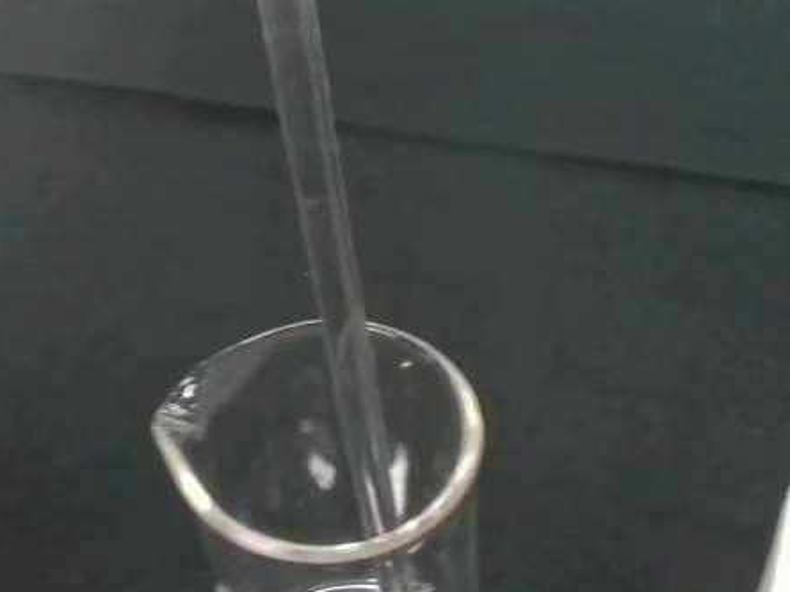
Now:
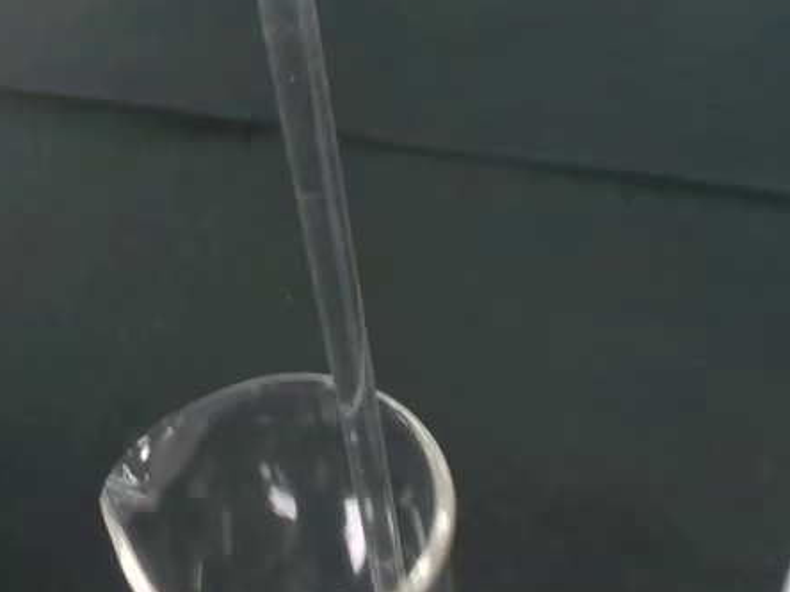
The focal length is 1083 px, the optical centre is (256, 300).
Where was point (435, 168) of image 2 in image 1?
[443, 153]
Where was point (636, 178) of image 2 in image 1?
[634, 165]
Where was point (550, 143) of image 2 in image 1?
[553, 132]
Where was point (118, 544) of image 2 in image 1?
[172, 465]
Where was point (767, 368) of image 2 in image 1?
[758, 338]
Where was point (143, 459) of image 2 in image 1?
[187, 396]
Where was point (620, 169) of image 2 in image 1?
[619, 157]
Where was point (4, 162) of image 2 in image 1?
[28, 144]
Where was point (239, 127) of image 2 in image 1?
[255, 114]
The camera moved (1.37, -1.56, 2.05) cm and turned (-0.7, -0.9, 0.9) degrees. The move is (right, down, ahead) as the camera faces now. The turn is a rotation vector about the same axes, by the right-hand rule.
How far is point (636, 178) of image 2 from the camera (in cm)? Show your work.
Match in image 1: (634, 165)
Lens distortion: small
Corrected for the turn = (634, 165) rotated by (0.7, 0.9, -0.9) degrees = (652, 145)
Parallax in y = 145 - 178 = -33 px
Pixels from centre = 145 - 300 = -155 px
Depth = (focal length × move down - pixels from centre × move ahead) / parallax = (1083 × (-1.56) - (-155) × 2.05) / (-33) = (-1689.48 - (-317.75)) / (-33) = -1371.73 / (-33) = 41.6 cm
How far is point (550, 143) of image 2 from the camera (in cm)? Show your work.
Match in image 1: (553, 132)
Lens distortion: small
Corrected for the turn = (553, 132) rotated by (0.7, 0.9, -0.9) degrees = (569, 113)
Parallax in y = 113 - 143 = -30 px
Pixels from centre = 113 - 300 = -187 px
Depth = (focal length × move down - pixels from centre × move ahead) / parallax = (1083 × (-1.56) - (-187) × 2.05) / (-30) = (-1689.48 - (-383.35)) / (-30) = -1306.13 / (-30) = 43.5 cm
